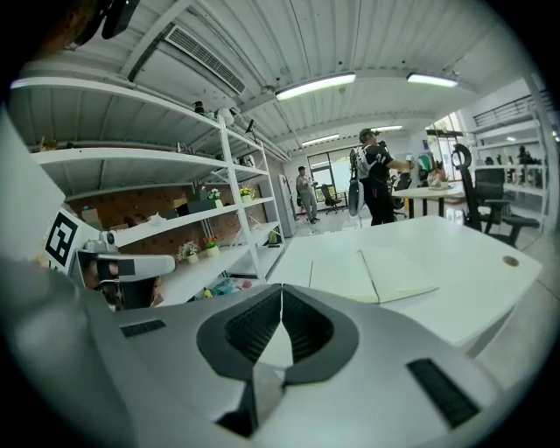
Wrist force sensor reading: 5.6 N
<question>Check whether the point at <326, 126> lies at a greater depth than the notebook at <373, 273>. Return JSON.</question>
<answer>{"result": true}</answer>
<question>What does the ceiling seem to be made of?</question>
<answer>It seems to be made of ribbed or corrugated metal panels.</answer>
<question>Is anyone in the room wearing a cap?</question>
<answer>Yes, one person is.</answer>
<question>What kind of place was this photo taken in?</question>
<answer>It looks like a workshop or lab-style office with shelves, desks and chairs.</answer>
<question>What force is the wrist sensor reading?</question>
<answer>The wrist force sensor reads 5.6 N.</answer>
<question>I'd like the distance from the camera to the point at <175, 149>. Use feet. Return JSON.</question>
<answer>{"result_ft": 3.7}</answer>
<question>i need the depth for the point at <283, 332>
Use feet. Return JSON.</question>
<answer>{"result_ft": 0.7}</answer>
<question>How far away does the point at <228, 198> sit from the point where this was shot? Use feet. Return JSON.</question>
<answer>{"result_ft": 6.7}</answer>
